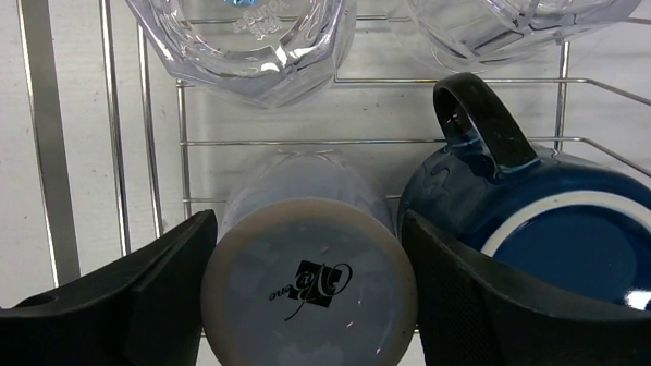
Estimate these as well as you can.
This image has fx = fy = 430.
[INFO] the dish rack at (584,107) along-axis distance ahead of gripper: 95 millimetres
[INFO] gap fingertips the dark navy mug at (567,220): 84 millimetres
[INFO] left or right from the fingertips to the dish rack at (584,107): right
